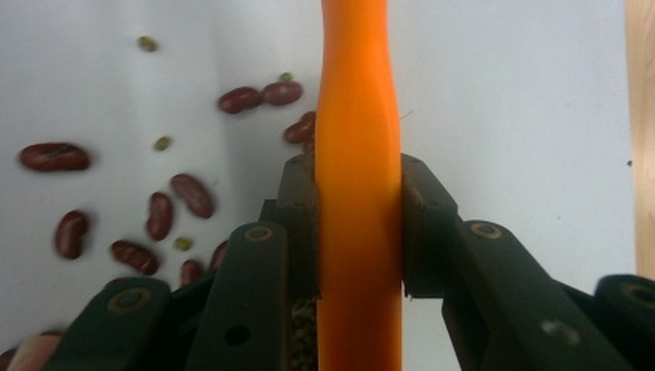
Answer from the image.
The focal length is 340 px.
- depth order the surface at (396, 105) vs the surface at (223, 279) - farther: The surface at (396, 105).
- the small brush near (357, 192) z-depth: 7 cm.
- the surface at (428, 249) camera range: 6 cm.
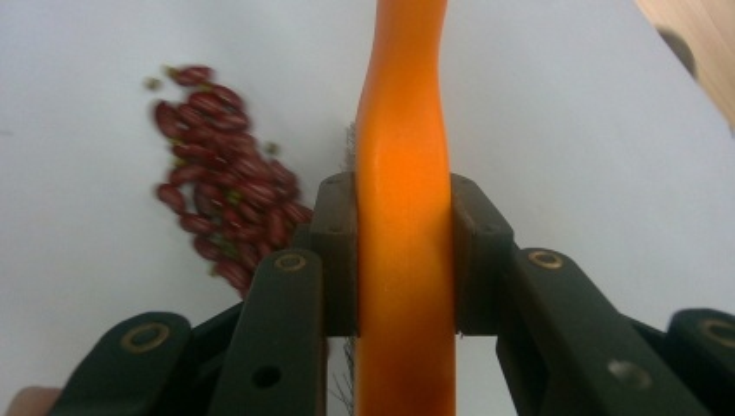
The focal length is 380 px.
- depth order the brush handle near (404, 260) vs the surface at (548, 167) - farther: The surface at (548, 167).
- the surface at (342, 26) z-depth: 18 cm.
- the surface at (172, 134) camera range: 16 cm.
